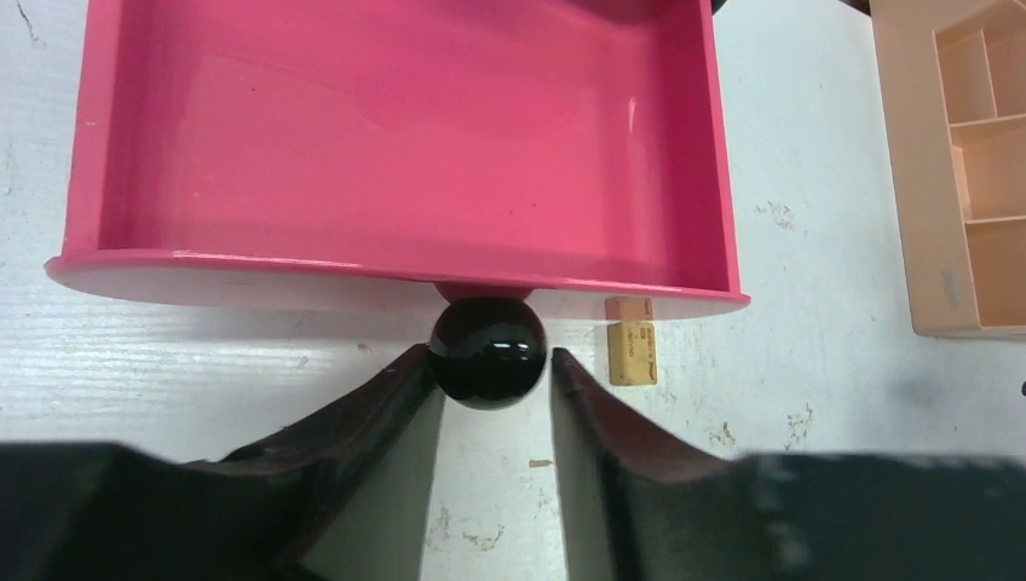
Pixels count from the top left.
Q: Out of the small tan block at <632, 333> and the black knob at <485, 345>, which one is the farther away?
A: I think the small tan block.
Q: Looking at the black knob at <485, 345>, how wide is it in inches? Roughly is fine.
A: Best guess: 1 inch.
